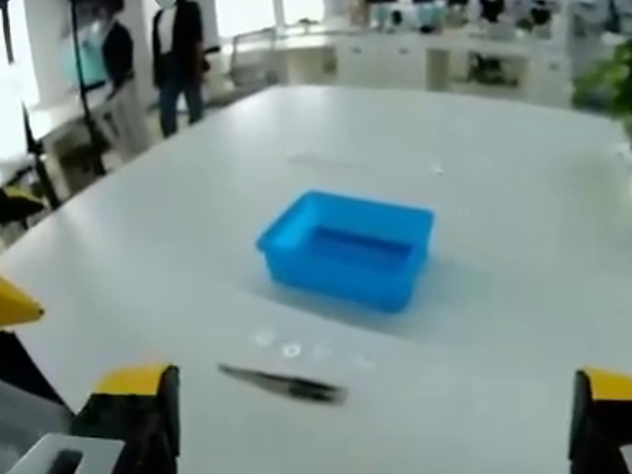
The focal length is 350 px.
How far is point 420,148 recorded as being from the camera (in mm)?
651

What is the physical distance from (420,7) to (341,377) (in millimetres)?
4274

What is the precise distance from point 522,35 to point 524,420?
12.458 ft

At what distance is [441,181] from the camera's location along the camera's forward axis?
0.54m

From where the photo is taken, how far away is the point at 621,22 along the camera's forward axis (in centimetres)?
245.8

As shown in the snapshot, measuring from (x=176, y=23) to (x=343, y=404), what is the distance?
2.25 metres

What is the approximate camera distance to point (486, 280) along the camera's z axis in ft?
1.19

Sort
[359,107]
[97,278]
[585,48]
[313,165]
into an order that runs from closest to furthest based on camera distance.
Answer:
1. [97,278]
2. [313,165]
3. [359,107]
4. [585,48]

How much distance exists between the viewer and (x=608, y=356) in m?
0.24

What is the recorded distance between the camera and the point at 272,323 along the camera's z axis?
1.177 ft

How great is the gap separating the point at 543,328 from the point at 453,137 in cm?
50.7

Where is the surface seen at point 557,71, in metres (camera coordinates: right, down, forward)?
(1.470, -1.014, 1.614)

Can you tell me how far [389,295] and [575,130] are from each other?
0.73m

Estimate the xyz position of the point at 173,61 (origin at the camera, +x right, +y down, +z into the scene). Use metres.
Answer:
(-0.936, -1.053, 1.878)

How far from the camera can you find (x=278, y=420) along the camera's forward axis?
0.27 metres

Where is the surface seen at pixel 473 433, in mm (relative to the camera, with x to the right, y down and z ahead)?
(117, 163, 230)

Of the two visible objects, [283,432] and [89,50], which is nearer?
[283,432]

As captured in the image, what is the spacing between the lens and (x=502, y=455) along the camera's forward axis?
0.682 feet

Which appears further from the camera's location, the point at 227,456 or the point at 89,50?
the point at 89,50

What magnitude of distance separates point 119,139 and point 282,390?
7.866ft

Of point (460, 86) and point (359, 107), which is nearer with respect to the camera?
point (359, 107)

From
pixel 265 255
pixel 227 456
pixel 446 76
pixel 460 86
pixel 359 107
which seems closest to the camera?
pixel 227 456

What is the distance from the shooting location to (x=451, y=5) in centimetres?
330.5
